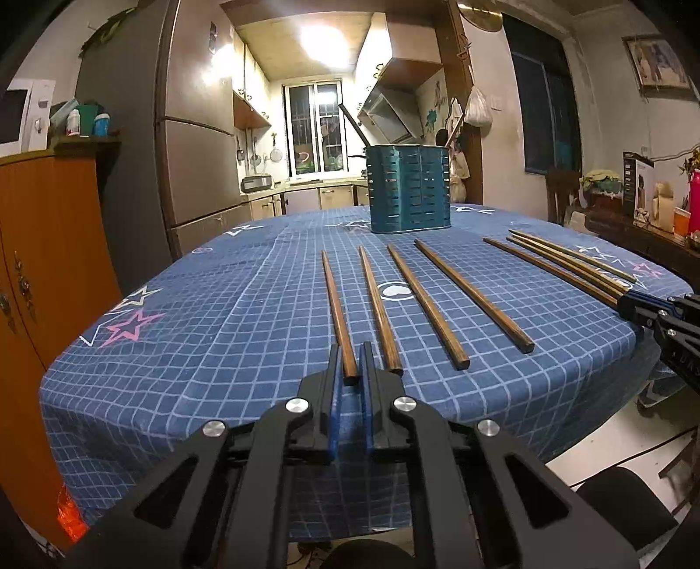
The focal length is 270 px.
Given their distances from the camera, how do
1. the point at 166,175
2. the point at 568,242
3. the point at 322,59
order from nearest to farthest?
the point at 568,242, the point at 166,175, the point at 322,59

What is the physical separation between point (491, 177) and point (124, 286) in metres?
1.882

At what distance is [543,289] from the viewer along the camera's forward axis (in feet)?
0.618

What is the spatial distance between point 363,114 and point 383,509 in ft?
11.221

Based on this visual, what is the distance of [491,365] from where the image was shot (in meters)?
0.118

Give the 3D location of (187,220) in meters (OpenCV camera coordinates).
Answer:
(-0.529, -0.225, 0.732)

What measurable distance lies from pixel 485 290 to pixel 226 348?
0.641ft

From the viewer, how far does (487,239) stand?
339mm

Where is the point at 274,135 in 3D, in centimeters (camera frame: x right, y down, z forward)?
(-100.0, -199.8, 297.7)

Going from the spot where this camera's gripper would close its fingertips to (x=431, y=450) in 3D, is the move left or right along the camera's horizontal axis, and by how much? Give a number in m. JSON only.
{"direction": "right", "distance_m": 0.021}

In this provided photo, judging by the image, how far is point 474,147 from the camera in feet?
4.237

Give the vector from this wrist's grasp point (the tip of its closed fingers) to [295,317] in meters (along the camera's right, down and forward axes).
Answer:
(-0.039, -0.015, 0.055)

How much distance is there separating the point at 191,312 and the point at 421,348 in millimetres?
190

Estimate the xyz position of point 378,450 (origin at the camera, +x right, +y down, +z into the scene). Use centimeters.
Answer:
(0.7, 4.5, 6.5)

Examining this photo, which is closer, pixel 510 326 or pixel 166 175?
pixel 510 326

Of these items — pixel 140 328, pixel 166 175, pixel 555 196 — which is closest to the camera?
pixel 140 328

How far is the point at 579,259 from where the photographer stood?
251 mm

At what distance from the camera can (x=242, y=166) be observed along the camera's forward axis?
2.867 m

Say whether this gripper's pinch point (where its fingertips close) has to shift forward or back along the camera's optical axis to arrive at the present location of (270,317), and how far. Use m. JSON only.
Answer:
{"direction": "forward", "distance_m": 0.058}

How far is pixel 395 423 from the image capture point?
75 millimetres

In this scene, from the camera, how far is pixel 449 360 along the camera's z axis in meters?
0.127

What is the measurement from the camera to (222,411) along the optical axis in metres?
0.104

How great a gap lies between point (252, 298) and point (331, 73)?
376.9cm

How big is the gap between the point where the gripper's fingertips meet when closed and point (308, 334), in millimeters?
43

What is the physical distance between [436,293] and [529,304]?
75 millimetres

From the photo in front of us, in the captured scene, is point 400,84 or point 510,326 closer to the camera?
point 510,326

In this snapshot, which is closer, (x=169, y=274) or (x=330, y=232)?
(x=169, y=274)
